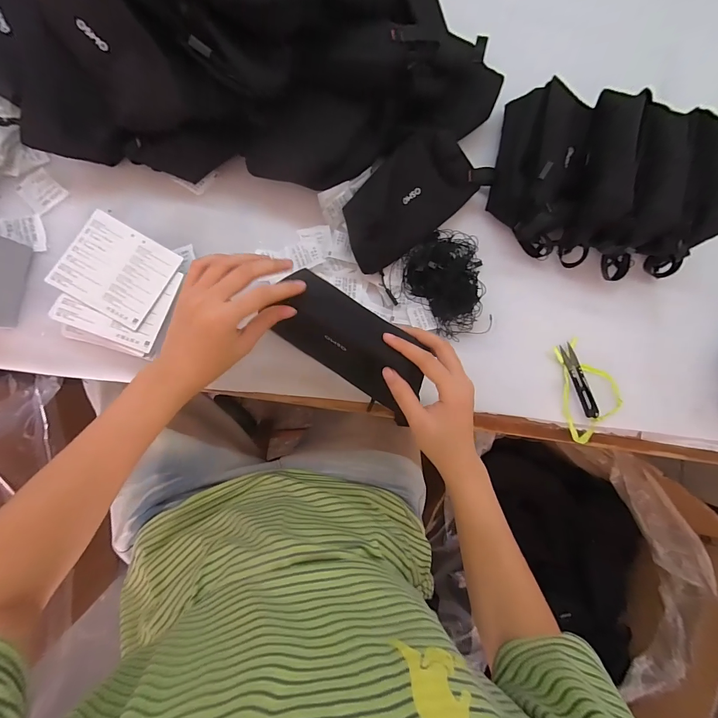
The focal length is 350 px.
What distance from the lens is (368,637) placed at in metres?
0.257

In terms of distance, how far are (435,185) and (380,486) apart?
0.393 metres

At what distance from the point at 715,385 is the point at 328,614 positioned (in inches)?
24.52

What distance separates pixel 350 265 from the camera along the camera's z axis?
0.433m

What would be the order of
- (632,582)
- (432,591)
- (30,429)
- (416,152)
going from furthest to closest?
(632,582) → (30,429) → (432,591) → (416,152)

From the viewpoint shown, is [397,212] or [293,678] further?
[397,212]

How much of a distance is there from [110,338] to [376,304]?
28.9 cm

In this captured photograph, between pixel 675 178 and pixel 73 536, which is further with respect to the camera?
pixel 675 178

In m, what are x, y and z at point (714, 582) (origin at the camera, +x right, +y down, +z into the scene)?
(0.689, 0.432, 0.684)

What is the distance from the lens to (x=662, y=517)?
669mm

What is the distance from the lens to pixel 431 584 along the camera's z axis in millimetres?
441

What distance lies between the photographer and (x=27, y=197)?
0.391 meters

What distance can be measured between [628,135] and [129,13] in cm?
52.2

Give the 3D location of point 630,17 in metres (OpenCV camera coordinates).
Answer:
(0.497, -0.625, 0.647)

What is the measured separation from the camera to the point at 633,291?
494 millimetres

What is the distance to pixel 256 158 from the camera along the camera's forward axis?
0.391 m

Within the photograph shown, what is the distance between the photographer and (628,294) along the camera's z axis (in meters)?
0.494

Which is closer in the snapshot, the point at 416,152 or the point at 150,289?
the point at 150,289

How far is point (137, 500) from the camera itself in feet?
1.426

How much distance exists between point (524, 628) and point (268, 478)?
31.1 centimetres

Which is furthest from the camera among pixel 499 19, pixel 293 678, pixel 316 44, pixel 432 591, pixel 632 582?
pixel 632 582

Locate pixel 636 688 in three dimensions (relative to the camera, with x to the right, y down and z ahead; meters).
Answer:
(0.538, 0.639, 0.686)

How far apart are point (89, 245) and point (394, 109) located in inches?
14.13
